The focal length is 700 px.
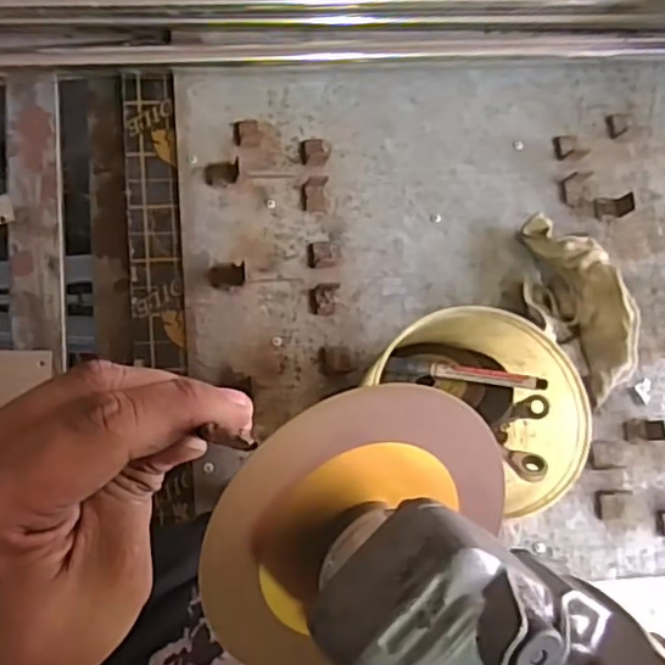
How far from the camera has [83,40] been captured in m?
0.655

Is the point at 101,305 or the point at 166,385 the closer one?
the point at 166,385

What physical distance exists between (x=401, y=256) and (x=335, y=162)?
0.356ft

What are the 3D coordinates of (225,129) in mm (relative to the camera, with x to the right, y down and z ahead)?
(-104, -189, 663)

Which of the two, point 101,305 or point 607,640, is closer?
point 607,640

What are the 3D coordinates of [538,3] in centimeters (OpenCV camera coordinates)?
(19.3, -32.0, 74.4)

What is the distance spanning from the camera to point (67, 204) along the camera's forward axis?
65.6cm

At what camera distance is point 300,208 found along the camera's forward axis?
0.668 meters

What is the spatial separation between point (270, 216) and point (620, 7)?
41.7 cm

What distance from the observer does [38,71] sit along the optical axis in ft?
2.117

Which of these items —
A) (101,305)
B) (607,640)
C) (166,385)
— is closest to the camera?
(607,640)

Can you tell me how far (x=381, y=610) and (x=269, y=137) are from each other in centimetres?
56.7

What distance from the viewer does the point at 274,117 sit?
2.223 feet

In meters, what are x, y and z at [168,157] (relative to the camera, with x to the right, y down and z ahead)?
(-0.155, -0.162, 0.646)

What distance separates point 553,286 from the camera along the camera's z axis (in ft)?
2.300

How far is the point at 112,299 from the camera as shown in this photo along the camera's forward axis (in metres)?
0.628

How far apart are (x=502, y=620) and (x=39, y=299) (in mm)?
551

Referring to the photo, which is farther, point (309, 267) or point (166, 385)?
point (309, 267)

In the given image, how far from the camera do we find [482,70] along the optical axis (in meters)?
0.734

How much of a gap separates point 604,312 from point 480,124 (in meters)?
0.214

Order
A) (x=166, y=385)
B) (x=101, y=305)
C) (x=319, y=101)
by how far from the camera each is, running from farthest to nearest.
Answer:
(x=319, y=101), (x=101, y=305), (x=166, y=385)

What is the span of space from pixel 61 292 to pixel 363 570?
0.527 meters

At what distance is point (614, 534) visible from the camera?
26.89 inches
